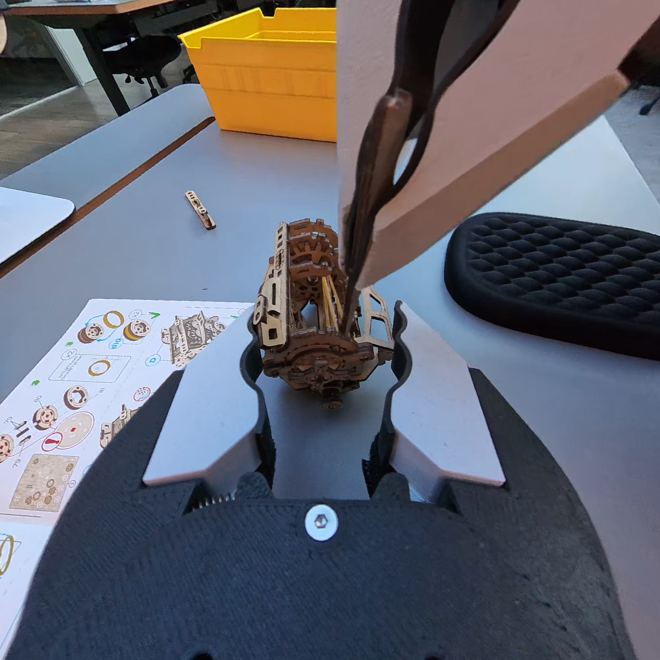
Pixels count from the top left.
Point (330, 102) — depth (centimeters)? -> Roughly 35 cm
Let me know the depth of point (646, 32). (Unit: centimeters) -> Roughly 4 cm
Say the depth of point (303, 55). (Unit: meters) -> Roughly 0.31 m
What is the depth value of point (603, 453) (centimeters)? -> Roughly 15 cm
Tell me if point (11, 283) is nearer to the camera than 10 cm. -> Nope
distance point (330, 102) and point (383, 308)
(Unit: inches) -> Roughly 14 in
